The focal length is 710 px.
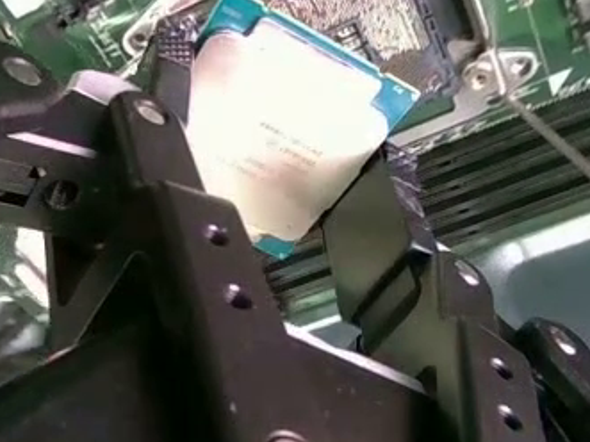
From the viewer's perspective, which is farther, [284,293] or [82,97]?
[284,293]

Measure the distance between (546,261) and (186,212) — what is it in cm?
18.4

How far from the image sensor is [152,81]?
4.82 inches

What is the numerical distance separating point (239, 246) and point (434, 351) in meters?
0.04

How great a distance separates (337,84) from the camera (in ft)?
0.46

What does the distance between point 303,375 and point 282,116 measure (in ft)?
0.26

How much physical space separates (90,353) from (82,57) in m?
0.15

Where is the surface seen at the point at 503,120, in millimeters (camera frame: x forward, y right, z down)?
(219, 62, -31)

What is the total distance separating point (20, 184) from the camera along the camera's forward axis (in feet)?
0.32

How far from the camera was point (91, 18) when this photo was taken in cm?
18.9

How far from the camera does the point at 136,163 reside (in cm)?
9.4

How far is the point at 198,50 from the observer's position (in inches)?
5.33

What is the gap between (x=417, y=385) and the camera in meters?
0.10

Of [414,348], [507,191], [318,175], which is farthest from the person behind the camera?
[507,191]

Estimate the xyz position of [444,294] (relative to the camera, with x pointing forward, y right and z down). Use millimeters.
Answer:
(114, 23, 11)

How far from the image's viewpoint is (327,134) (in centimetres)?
14.6

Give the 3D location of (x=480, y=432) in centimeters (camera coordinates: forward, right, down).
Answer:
(8.3, 2.0, 2.3)

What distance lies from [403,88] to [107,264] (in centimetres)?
7.7

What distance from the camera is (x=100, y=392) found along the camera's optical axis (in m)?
0.07

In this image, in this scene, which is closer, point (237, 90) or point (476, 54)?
point (237, 90)

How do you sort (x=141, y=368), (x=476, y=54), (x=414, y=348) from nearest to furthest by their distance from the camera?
(x=141, y=368), (x=414, y=348), (x=476, y=54)

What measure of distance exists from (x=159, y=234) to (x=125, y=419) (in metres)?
0.02

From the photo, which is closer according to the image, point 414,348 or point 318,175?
point 414,348
